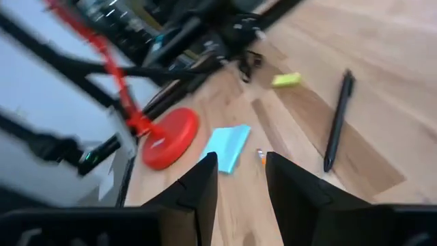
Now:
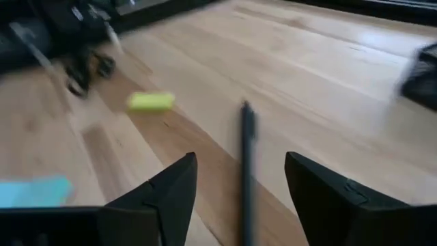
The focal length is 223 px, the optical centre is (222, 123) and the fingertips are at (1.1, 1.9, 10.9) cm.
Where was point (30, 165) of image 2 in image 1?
[231, 120]
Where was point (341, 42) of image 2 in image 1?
out of view
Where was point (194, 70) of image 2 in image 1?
[316, 50]
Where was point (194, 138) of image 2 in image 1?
[312, 100]
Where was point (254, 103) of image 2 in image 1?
[356, 70]
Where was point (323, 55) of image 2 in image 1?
out of view
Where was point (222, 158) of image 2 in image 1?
[327, 110]
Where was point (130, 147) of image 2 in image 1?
[275, 108]
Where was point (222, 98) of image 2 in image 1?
[334, 69]
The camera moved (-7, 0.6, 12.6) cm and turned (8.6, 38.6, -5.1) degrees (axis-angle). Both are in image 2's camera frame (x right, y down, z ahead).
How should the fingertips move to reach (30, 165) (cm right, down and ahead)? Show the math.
Match in image 1: (231, 120)
Lens distortion: small, but the shift is too small to rely on once the turn is undone
Estimated depth ≈ 18.1 cm
Right of the camera ≈ -15.9 cm
Down from the camera ≈ 3.5 cm
From the fingertips = (right, down, depth) − fingertips = (-15.9, 3.5, 18.1) − (1.1, 1.9, 10.9) = (-17.0, 1.6, 7.2) cm
Would closing now pinch that exact spot? no
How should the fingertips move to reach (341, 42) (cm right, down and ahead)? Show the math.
Match in image 1: out of view, so can't triangulate
Estimated depth ≈ 27.7 cm
Right of the camera ≈ 15.0 cm
Down from the camera ≈ -10.1 cm
From the fingertips = (right, down, depth) − fingertips = (15.0, -10.1, 27.7) − (1.1, 1.9, 10.9) = (13.9, -12.0, 16.8) cm
Would closing now pinch that exact spot? no
